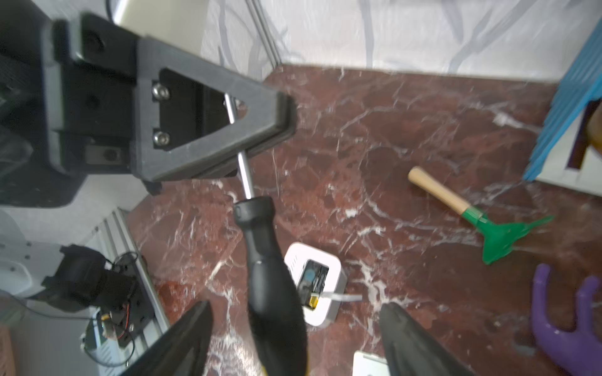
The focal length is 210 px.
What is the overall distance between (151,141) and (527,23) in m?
0.586

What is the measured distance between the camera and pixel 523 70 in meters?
0.390

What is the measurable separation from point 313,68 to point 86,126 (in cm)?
68.6

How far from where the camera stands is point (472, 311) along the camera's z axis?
0.245m

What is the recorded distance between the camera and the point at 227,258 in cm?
40.9

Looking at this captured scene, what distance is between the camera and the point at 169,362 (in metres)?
0.063

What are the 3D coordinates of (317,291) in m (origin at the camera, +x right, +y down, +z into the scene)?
(0.032, 0.130, 0.288)

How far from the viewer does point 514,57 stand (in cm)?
39.6

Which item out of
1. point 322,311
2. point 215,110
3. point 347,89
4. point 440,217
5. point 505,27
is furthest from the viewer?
point 347,89

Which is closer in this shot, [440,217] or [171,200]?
[440,217]

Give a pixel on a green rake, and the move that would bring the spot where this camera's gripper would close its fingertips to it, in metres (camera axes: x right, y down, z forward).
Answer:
(488,235), offset (0.253, 0.005, 0.179)

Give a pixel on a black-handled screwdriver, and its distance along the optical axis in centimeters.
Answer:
[260, 247], 9.4 centimeters

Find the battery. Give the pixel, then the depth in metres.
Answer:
[316, 282], 0.295 metres

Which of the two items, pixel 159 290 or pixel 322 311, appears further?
pixel 159 290

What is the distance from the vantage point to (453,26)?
425mm

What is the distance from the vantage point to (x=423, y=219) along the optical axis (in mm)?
318

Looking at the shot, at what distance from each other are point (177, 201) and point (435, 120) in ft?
2.036

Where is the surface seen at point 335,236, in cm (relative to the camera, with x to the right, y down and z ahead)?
(6.9, 7.3, 35.5)

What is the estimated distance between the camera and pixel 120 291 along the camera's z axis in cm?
41.6

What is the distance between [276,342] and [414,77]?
57.3cm
